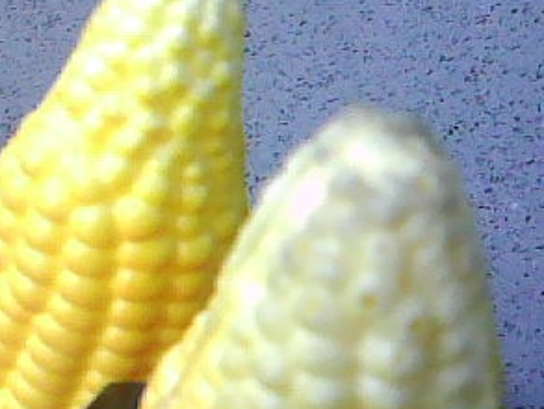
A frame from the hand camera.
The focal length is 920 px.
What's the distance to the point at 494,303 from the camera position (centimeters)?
Approx. 29.9 centimetres.
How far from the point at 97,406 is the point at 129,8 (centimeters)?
Approx. 5.0 centimetres.
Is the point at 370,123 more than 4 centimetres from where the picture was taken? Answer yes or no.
Yes.
